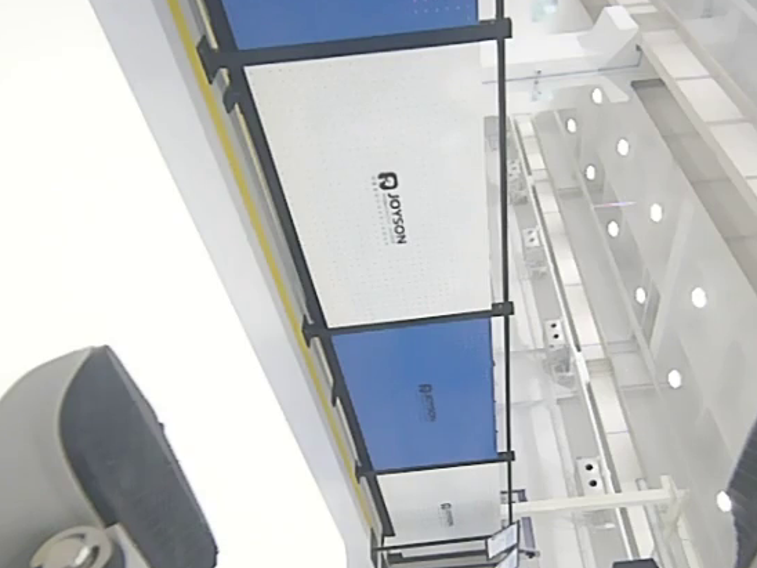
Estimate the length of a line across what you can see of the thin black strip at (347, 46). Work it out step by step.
Physical span ≈ 100.8 cm
Endpoints: (219, 61), (511, 27)
Apparent span = sqrt((511 - 219)^2 + (61 - 27)^2) = 294 px
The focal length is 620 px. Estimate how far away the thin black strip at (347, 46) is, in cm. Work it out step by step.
Distance from the camera = focal length * physical span / apparent span = 620 * 100.8 / 294 = 212.6 cm
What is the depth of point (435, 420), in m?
3.711
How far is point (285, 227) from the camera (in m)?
2.632
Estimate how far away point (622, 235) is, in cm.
779.8
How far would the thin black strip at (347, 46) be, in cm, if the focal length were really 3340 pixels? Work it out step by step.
Distance from the camera = focal length * physical span / apparent span = 3340 * 100.8 / 294 = 1145.1 cm
